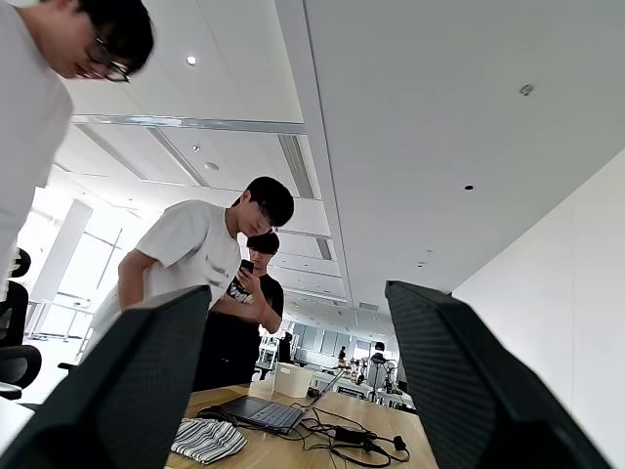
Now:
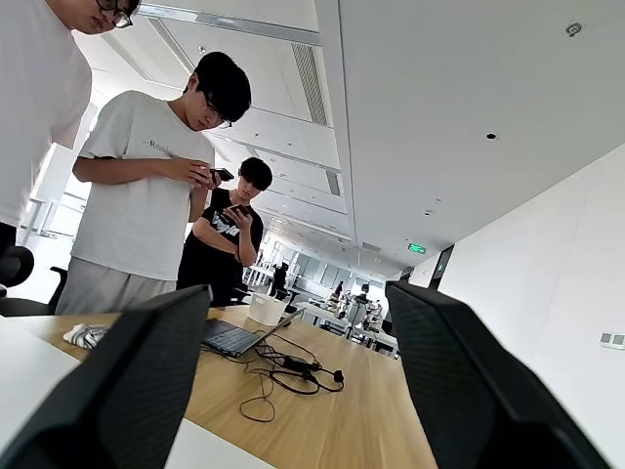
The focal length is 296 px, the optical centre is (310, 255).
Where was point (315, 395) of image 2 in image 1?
[388, 467]
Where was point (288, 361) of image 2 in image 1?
[341, 432]
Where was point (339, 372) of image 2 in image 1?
[398, 439]
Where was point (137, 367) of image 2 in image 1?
on the gripper
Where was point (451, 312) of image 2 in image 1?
on the gripper
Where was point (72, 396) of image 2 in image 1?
on the gripper
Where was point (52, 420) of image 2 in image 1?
on the gripper
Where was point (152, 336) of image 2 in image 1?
on the gripper
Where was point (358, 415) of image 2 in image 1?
out of view
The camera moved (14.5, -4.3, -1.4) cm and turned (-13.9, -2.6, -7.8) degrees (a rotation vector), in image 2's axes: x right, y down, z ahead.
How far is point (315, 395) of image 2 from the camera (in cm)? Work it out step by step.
In image 1: (388, 467)
Lens distortion: small
With the camera's turn undone = (388, 467) rotated by (13.9, 2.6, 7.8) degrees = (370, 382)
Disparity in x = 370 − 315 = 55 px
Pixels from centre = 370 − 310 = 60 px
Depth = (focal length × move right − pixels from centre × move ahead) / disparity = (296 × 14.5 − 60 × (-1.4)) / 55 = (4292 − (-84)) / 55 = 4376 / 55 = 79.6 cm
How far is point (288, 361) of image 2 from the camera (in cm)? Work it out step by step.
In image 1: (341, 432)
Lens distortion: small
With the camera's turn undone = (341, 432) rotated by (13.9, 2.6, 7.8) degrees = (333, 349)
Disparity in x = 333 − 288 = 45 px
Pixels from centre = 333 − 310 = 23 px
Depth = (focal length × move right − pixels from centre × move ahead) / disparity = (296 × 14.5 − 23 × (-1.4)) / 45 = (4292 − (-32.2)) / 45 = 4324.2 / 45 = 96.1 cm
